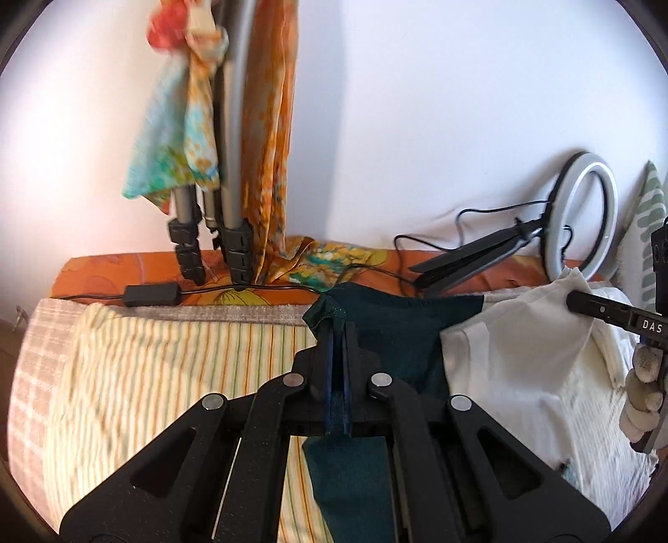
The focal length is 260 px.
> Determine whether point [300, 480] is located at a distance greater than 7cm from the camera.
Yes.
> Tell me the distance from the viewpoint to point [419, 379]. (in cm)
Roughly 19.4cm from the viewpoint.
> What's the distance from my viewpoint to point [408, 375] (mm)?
Depth: 194mm.
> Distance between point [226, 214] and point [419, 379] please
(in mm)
That's roughly 210mm.
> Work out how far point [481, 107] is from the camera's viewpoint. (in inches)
I'd say 7.8in.
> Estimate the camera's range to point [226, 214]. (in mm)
That's 195mm.
